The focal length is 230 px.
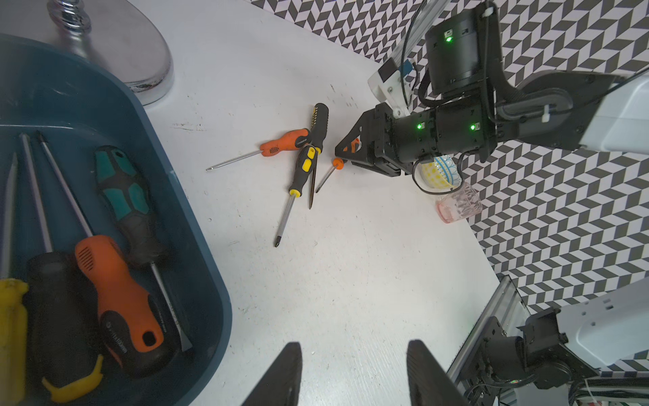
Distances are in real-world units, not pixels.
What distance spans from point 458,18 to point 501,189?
53.3cm

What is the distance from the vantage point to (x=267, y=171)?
1.014ft

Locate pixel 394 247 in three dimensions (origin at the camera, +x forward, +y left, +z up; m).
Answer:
(0.404, -0.093, -0.053)

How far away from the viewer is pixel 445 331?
39.3 centimetres

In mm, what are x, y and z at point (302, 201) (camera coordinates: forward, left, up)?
(324, 56, 19)

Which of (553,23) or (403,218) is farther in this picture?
(553,23)

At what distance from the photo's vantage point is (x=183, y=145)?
0.835 feet

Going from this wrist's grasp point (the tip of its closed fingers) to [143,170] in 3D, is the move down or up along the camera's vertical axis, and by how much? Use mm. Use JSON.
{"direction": "up", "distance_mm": 87}

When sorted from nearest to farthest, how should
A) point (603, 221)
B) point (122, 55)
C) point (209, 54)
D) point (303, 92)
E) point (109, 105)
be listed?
1. point (109, 105)
2. point (122, 55)
3. point (209, 54)
4. point (303, 92)
5. point (603, 221)

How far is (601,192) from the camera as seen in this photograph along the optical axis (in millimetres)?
498

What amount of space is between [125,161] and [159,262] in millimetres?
84

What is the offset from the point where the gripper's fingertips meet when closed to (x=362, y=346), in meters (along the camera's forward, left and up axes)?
(0.192, -0.025, -0.104)

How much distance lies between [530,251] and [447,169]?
0.992 feet

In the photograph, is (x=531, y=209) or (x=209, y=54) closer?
(x=209, y=54)

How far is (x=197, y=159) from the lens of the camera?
0.847 feet

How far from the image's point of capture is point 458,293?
0.47 meters

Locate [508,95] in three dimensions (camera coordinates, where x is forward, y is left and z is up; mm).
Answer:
(209, -153, 105)

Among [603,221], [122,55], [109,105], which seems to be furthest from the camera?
[603,221]

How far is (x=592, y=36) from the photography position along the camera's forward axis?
47.2 centimetres

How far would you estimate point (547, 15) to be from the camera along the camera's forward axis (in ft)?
1.67

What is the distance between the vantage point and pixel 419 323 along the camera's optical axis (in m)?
0.36

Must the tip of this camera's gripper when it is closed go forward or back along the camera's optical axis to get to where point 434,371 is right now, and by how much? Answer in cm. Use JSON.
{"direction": "back", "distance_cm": 2.6}

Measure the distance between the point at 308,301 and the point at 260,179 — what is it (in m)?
0.16

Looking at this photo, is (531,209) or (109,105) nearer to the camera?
(109,105)

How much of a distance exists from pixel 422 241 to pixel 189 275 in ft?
1.33

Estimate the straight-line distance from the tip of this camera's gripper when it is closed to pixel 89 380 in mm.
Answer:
160

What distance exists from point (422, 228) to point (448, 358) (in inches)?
8.82
